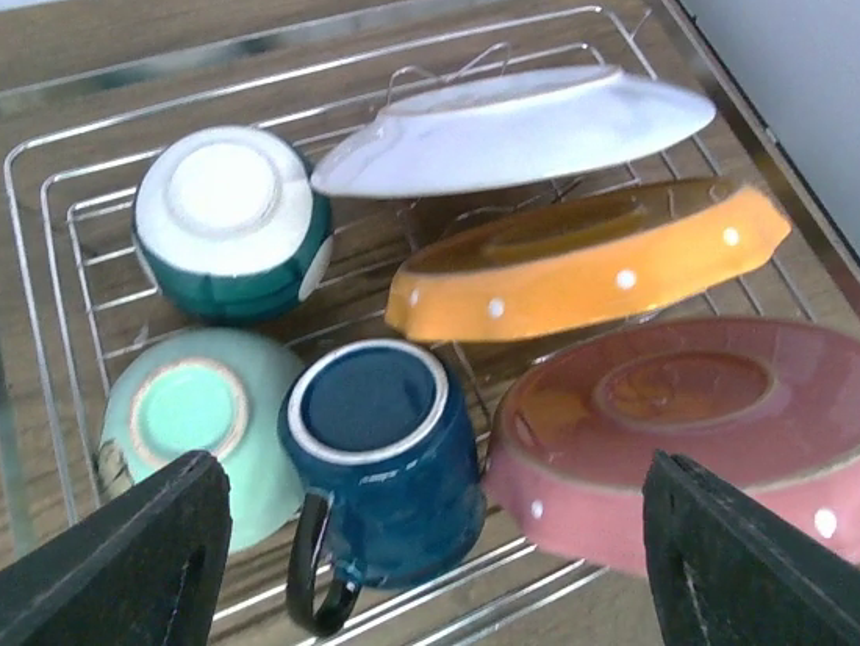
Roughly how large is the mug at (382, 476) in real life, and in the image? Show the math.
Real span ≈ 10.9 cm
Opposite edges: (377, 340), (387, 590)
Span in the image = √((387 − 377)² + (590 − 340)²) = 250 px
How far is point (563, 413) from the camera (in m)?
0.278
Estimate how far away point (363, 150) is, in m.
0.291
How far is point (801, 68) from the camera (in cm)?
51.7
